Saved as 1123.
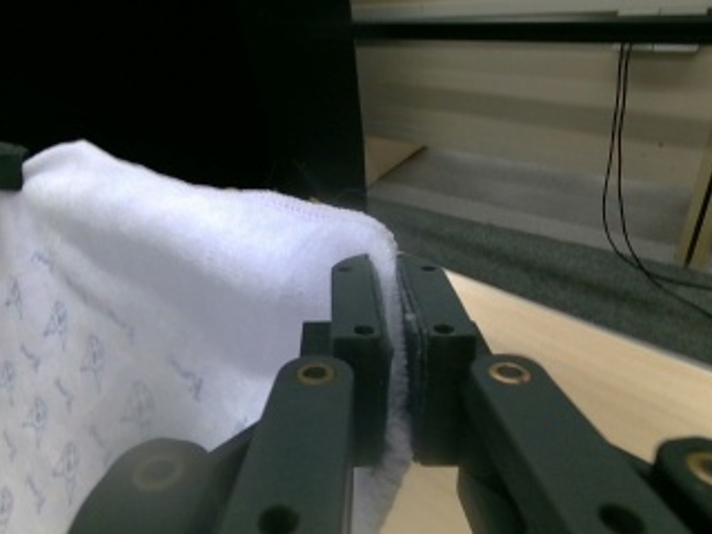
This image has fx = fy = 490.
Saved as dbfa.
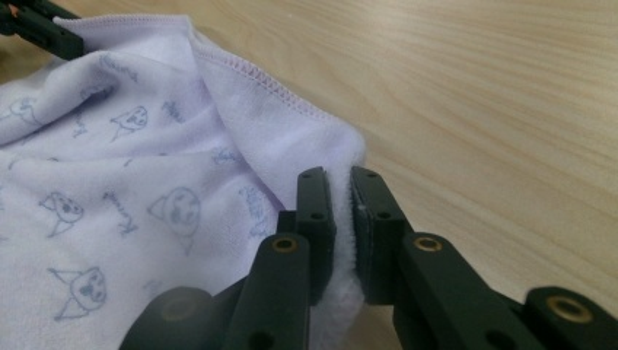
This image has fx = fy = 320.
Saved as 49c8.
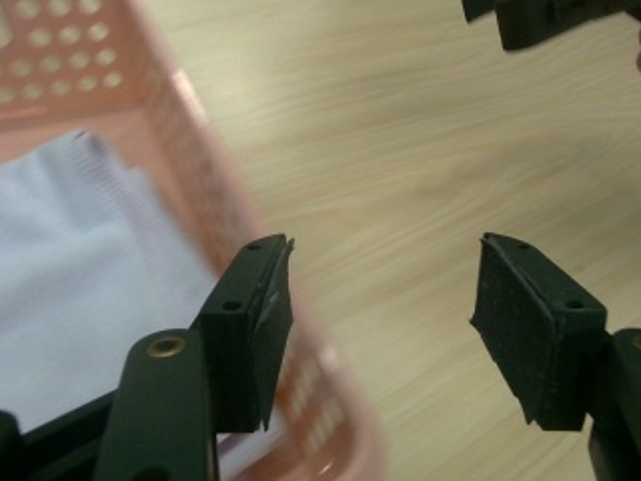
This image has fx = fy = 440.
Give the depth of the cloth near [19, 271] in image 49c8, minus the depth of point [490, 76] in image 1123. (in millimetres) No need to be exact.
-1152
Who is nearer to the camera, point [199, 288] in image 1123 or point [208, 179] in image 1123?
point [199, 288] in image 1123
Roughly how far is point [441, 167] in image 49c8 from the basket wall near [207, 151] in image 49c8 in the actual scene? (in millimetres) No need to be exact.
186
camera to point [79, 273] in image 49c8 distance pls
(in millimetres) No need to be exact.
226
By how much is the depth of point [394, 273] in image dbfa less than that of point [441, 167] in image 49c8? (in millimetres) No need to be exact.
238
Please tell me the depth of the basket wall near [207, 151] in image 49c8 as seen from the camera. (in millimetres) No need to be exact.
190
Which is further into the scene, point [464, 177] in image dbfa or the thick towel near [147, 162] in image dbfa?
thick towel near [147, 162] in image dbfa
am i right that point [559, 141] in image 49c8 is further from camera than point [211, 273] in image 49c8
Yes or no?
Yes.
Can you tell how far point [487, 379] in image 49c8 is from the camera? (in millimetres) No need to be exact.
222
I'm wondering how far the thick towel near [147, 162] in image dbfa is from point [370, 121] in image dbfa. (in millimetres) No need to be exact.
115
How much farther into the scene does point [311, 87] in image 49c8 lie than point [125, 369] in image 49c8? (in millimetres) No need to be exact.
288
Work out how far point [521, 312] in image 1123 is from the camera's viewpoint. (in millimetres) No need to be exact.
443
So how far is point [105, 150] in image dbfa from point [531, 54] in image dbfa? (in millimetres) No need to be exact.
231
